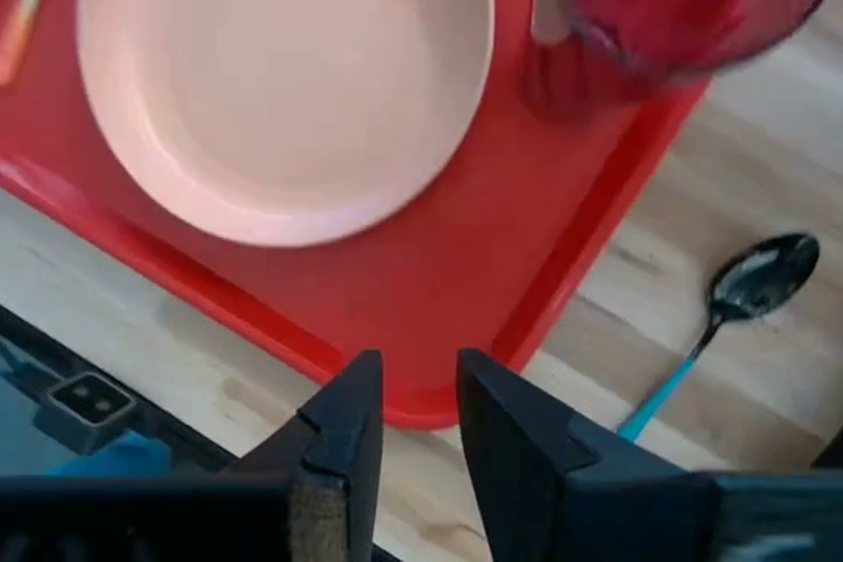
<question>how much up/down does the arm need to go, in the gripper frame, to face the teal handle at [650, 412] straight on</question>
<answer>0.144 m down.</answer>
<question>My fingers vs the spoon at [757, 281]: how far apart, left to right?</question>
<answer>0.226 m right.</answer>
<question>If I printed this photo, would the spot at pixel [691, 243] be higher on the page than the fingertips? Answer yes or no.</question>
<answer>Yes.</answer>
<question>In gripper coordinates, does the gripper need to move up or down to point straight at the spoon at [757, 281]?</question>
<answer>Down.</answer>
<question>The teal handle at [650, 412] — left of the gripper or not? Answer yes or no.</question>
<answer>No.</answer>
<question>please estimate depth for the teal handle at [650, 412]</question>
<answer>Roughly 0.333 m.</answer>
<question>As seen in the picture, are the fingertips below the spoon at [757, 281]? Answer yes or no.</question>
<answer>Yes.</answer>
